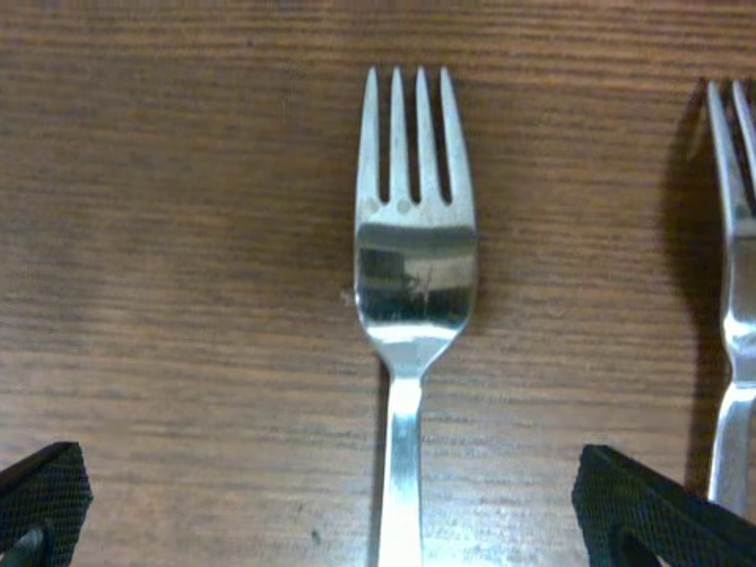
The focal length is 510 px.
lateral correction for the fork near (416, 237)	right
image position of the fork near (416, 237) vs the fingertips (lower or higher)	higher
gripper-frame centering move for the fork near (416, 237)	right by 0.8 inches and up by 1.3 inches
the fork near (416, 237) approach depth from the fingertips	1.3 inches
